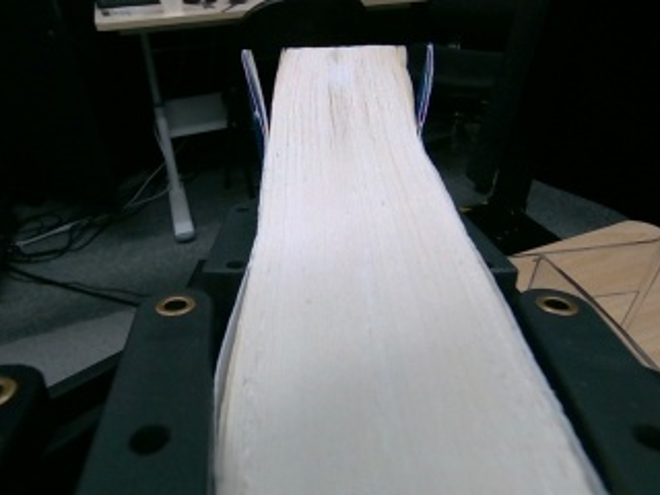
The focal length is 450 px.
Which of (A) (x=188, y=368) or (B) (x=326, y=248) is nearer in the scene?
(A) (x=188, y=368)

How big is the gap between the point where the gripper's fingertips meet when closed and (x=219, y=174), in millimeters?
1986

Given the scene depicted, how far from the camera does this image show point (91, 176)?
1474mm

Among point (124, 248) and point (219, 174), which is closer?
point (124, 248)

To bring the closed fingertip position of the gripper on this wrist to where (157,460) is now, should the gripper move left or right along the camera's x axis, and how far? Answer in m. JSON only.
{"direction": "left", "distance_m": 0.024}

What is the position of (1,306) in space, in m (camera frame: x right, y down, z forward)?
(-0.997, 0.178, 1.304)

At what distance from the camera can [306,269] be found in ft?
0.266

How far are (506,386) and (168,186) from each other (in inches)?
78.10

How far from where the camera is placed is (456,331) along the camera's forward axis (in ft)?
0.230

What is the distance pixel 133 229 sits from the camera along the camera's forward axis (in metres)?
1.645

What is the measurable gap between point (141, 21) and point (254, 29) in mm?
297

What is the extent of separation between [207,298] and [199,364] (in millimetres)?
16

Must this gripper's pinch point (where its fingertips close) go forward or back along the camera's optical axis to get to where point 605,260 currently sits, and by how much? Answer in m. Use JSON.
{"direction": "forward", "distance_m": 0.342}

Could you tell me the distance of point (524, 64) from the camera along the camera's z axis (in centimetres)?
122.2

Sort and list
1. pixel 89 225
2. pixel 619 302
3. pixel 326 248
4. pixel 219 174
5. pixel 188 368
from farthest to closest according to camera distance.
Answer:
1. pixel 219 174
2. pixel 89 225
3. pixel 619 302
4. pixel 326 248
5. pixel 188 368

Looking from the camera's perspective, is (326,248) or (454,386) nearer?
(454,386)

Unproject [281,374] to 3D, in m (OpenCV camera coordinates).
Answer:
(-0.007, 0.018, 0.064)

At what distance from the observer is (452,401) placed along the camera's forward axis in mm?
61

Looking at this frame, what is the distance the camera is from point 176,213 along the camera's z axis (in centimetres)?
164.7

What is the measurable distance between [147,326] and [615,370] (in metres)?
0.068

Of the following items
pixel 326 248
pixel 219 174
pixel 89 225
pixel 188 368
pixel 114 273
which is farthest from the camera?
pixel 219 174

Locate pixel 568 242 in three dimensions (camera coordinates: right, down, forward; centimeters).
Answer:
(25.1, -0.6, 48.2)

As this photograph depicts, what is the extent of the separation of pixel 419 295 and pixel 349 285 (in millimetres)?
12

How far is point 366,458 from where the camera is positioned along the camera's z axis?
0.181 feet

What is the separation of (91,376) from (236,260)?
3.2 cm

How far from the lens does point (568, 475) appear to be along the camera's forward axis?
0.171 ft

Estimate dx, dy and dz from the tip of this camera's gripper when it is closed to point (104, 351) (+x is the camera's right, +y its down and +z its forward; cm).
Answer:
(-60.9, 27.1, 105.2)
